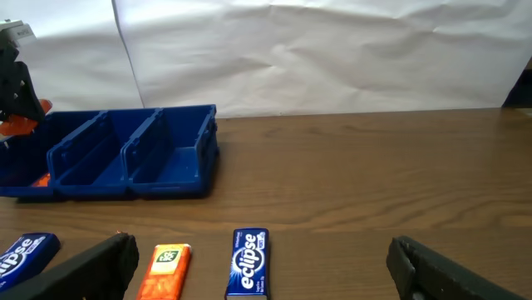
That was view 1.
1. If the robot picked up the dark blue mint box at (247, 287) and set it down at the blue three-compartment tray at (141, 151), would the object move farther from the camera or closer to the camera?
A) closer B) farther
B
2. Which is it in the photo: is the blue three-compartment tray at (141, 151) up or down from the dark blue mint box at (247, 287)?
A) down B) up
B
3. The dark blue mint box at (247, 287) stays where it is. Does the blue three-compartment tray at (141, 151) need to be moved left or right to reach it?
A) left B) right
B
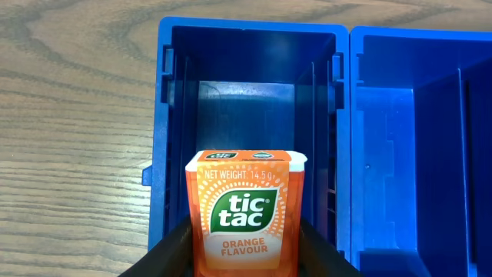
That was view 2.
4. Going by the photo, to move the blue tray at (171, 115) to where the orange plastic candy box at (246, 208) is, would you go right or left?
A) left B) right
B
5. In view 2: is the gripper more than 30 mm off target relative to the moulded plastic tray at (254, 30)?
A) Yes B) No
A
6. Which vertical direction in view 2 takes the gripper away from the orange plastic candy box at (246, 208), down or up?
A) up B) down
B
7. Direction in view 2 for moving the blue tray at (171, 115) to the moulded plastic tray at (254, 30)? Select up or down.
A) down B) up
B
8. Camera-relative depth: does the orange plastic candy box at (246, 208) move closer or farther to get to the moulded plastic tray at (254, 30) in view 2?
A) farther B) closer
A
